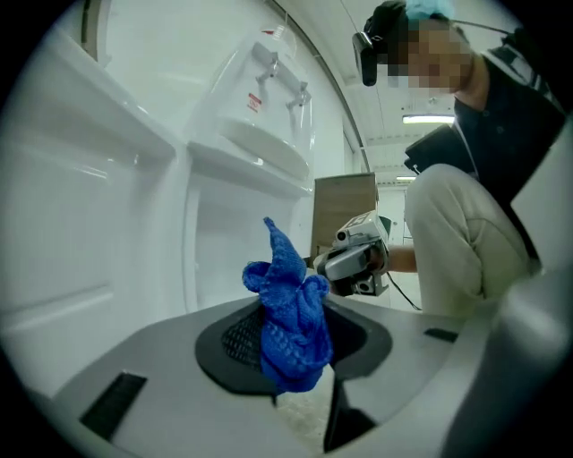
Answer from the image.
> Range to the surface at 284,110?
11.6in
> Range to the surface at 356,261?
7.3in
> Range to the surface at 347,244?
9.7in
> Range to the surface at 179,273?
5.8in
